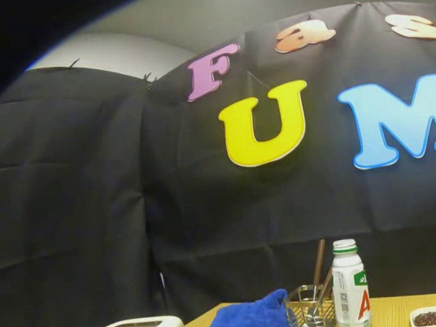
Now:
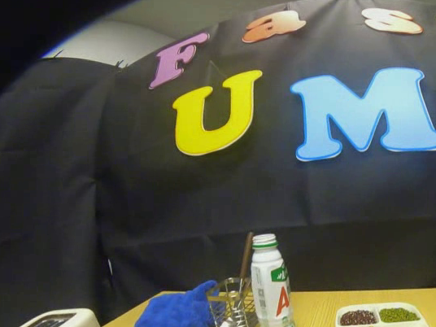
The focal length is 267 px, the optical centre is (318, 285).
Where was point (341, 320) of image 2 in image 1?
[415, 322]
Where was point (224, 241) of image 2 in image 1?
[287, 251]
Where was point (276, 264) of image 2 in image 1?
[358, 268]
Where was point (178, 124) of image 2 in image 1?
[228, 136]
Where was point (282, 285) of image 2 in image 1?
[364, 288]
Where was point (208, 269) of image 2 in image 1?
[274, 279]
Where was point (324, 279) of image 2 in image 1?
[392, 284]
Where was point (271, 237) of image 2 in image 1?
[351, 242]
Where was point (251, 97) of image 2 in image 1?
[300, 107]
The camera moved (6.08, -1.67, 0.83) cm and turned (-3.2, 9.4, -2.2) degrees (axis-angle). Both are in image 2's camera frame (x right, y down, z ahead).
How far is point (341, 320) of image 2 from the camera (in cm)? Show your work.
Match in image 1: (415, 322)
Lens distortion: too large to triangulate
Estimated depth ≈ 49.8 cm
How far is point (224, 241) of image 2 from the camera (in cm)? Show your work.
Match in image 1: (287, 251)
Lens distortion: too large to triangulate
Estimated depth ≈ 69.7 cm
